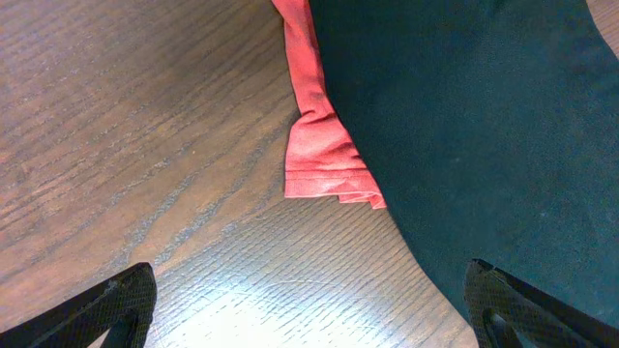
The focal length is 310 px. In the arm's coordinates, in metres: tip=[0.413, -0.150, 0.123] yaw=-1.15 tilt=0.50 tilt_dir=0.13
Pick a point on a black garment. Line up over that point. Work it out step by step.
Black garment: at (474, 81)
Where the gripper would land: (279, 230)
Gap right in the picture ≈ 0.148 m
Gap up in the picture ≈ 0.112 m
Picture right, in the arm's axes = (cos(yaw), sin(yaw)) = (cos(-1.15), sin(-1.15)) = (0.408, -0.913)
Picture up, in the arm's axes = (-sin(yaw), cos(yaw)) = (0.913, 0.408)
Move = gap right × picture right + gap up × picture up = 0.148 × (0.408, -0.913) + 0.112 × (0.913, 0.408) = (0.163, -0.089) m
Target = tip + move = (0.413, -0.150) + (0.163, -0.089) = (0.576, -0.239) m
Distance to move = √(0.163² + (-0.089)²) = 0.186 m
Lined up before the move (within 0.02 m)? 0.186 ≥ 0.02, so no
